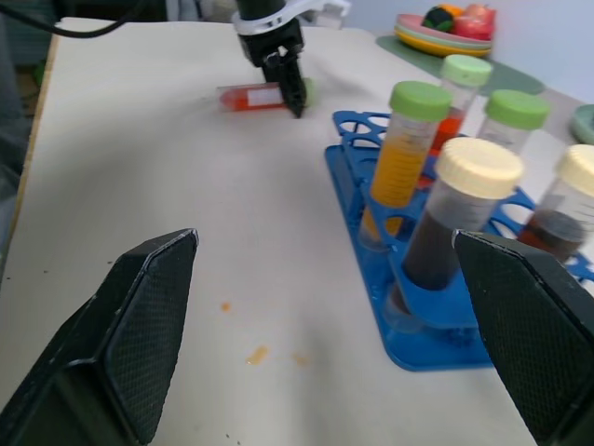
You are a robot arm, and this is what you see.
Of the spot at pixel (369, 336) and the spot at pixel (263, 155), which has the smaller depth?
The spot at pixel (369, 336)

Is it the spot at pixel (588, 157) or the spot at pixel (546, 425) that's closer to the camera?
The spot at pixel (546, 425)

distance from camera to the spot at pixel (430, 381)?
20.1 cm

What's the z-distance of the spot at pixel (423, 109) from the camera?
20.5 cm

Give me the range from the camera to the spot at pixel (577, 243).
18.8 cm

